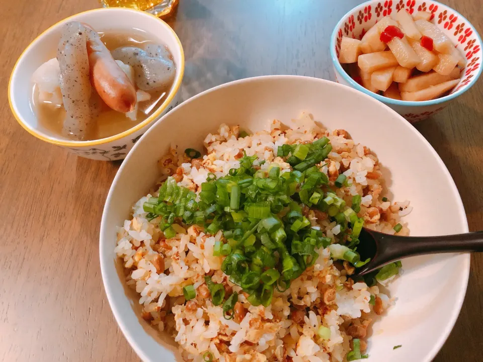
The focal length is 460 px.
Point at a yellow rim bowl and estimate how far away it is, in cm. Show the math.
Location: (118, 136)
Edge pixels: (11, 108), (183, 56)
Apparent size = √((183 − 11)² + (108 − 56)²) = 180 px
Actual size ≈ 11.4 cm
Depth = focal length × actual size / apparent size = 460 × 11.4 / 180 = 29.1 cm
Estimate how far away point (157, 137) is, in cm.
27.5
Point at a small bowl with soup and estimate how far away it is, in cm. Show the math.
Location: (97, 82)
Edge pixels: (14, 115), (180, 47)
Apparent size = √((180 − 14)² + (115 − 47)²) = 179 px
Actual size ≈ 12.2 cm
Depth = focal length × actual size / apparent size = 460 × 12.2 / 179 = 31.4 cm
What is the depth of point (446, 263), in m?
0.235
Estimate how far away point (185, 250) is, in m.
0.257
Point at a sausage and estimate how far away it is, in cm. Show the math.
Location: (109, 76)
Edge pixels: (84, 23), (127, 111)
Apparent size = √((127 − 84)² + (111 − 23)²) = 98 px
Actual size ≈ 6.3 cm
Depth = focal length × actual size / apparent size = 460 × 6.3 / 98 = 29.6 cm
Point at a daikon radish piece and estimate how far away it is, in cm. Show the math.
Location: (429, 92)
Edge pixels: (402, 99), (459, 82)
Apparent size = √((459 − 402)² + (99 − 82)²) = 59 px
Actual size ≈ 3.8 cm
Depth = focal length × actual size / apparent size = 460 × 3.8 / 59 = 29.6 cm
